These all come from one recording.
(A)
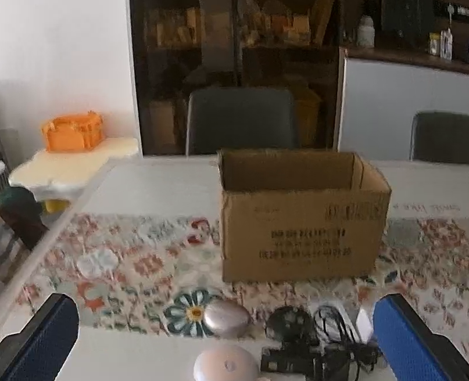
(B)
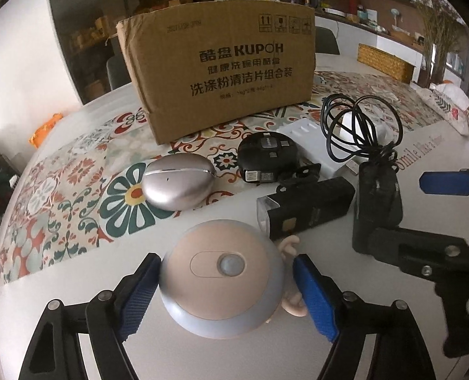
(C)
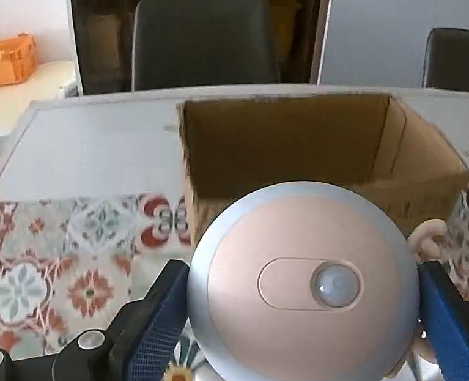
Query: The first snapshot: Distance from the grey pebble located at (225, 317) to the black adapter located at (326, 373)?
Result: roughly 0.147 m
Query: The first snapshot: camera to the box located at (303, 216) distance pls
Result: Depth: 0.455 m.
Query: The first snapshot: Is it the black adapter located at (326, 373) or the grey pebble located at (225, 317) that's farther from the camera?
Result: The grey pebble is further.
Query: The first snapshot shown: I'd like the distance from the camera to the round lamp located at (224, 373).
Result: Approximately 0.343 m.
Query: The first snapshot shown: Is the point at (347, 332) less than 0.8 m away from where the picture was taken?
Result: yes
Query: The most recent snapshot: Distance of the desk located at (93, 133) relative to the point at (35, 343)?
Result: Around 0.366 m.
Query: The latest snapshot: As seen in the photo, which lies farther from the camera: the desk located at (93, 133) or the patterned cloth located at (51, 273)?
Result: The desk is farther.
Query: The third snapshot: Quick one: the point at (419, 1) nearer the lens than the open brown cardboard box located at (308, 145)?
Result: no
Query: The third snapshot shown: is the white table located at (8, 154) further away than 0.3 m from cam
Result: yes
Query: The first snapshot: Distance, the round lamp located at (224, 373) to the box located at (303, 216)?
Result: About 0.218 m apart.
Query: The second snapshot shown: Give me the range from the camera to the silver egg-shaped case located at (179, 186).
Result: I'd say 0.140 m.
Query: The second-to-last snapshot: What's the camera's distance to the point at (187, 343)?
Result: Close to 0.090 m.
